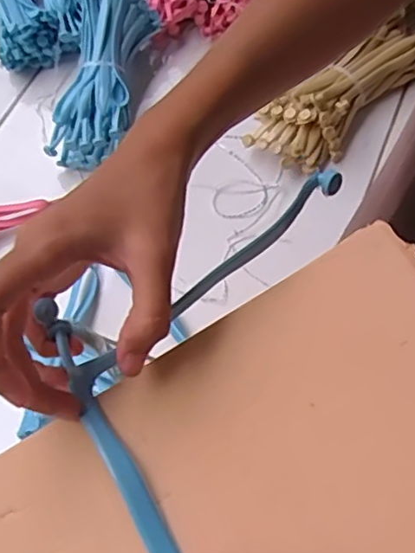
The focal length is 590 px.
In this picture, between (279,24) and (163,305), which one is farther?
(279,24)

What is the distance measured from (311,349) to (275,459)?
0.050 metres

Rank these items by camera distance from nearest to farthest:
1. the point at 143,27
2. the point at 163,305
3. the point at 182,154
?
the point at 163,305 → the point at 182,154 → the point at 143,27

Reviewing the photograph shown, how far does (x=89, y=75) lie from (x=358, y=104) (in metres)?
0.277

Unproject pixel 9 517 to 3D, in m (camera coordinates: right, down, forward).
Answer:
(-0.080, 0.097, 0.243)

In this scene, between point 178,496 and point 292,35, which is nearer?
point 178,496

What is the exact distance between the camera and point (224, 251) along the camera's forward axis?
55.7 centimetres

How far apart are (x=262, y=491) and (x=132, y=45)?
1.672 feet

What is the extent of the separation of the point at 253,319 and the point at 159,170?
80mm

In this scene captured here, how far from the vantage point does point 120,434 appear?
25.6 cm

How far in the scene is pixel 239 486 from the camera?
0.812 feet

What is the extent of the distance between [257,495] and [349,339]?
0.255 feet

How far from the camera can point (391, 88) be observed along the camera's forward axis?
61.4cm

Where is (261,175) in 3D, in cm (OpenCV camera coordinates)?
(5.3, -10.1, 58.2)

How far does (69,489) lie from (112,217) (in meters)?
0.113

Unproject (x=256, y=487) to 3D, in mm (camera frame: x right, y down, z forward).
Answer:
(20, 86, 247)

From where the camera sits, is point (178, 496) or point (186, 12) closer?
point (178, 496)

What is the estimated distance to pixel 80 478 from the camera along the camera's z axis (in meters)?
0.249

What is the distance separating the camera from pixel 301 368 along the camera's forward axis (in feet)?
0.871

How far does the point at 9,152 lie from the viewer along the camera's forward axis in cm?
64.3

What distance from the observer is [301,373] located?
26.5cm

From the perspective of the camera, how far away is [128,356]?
0.244m

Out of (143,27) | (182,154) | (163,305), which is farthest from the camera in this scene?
(143,27)
